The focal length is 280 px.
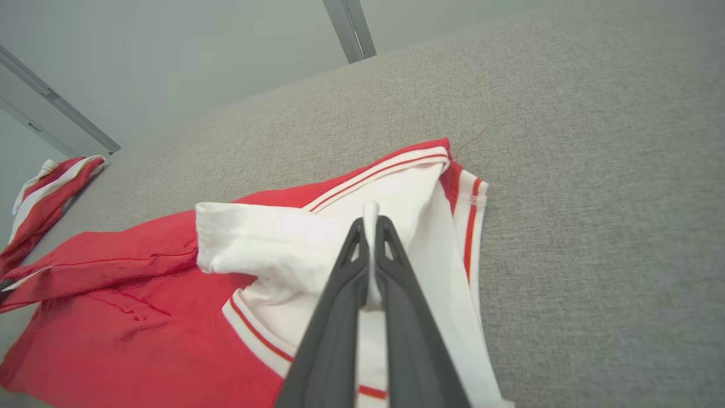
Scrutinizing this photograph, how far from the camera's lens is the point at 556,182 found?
0.515 ft

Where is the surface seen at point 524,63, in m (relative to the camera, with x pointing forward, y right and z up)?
(0.230, 0.137, 0.117)

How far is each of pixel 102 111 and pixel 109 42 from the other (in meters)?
0.292

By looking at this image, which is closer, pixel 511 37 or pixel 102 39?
pixel 511 37

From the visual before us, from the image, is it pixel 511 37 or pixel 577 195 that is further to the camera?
pixel 511 37

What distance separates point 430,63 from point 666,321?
0.866 ft

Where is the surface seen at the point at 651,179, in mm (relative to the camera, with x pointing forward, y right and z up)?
(141, 153, 13)

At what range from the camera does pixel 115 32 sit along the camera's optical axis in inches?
24.77

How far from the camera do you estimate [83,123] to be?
882mm

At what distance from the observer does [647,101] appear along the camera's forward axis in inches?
6.63

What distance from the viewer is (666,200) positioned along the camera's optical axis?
0.434ft

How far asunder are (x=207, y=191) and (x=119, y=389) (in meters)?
0.173

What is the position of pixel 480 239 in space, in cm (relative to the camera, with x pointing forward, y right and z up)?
(15.4, 6.6, -2.0)

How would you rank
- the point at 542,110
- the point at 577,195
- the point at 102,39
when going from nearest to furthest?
the point at 577,195
the point at 542,110
the point at 102,39

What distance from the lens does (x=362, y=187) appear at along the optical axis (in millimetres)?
181

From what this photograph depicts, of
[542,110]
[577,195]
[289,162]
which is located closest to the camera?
[577,195]

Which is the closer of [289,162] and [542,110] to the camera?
[542,110]

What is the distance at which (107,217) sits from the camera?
1.122 feet

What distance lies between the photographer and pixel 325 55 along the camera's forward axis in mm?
620

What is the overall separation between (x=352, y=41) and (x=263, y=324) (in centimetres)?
61.4

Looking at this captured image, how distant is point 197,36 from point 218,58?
2.30 inches

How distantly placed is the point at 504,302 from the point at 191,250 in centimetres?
20.4

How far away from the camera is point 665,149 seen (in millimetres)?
147
